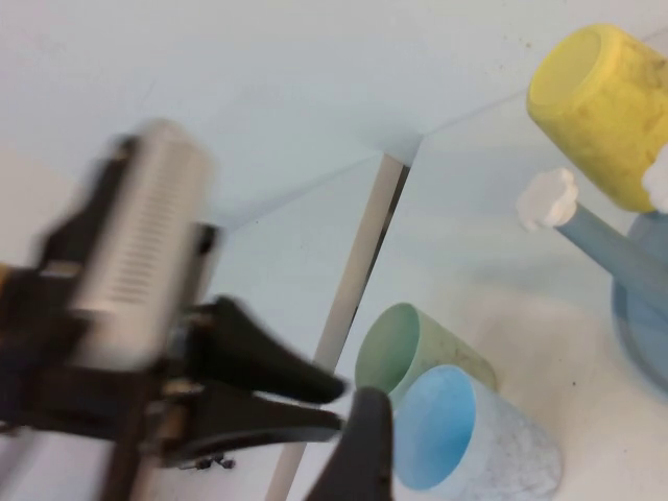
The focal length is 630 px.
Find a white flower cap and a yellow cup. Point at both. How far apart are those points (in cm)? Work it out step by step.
White flower cap: pixel (548, 199), depth ~ 26.9 cm
Yellow cup: pixel (605, 104), depth ~ 29.9 cm
Gap across the image ~ 6.0 cm
Depth gap = 29.9 - 26.9 = 3.0 cm
Total distance = sqrt(gap across the image**2 + depth gap**2) = sqrt(6.0**2 + 3.0**2) = 6.7 cm
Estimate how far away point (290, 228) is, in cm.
80.8
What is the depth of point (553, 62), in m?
0.34
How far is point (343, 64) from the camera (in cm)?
59.1
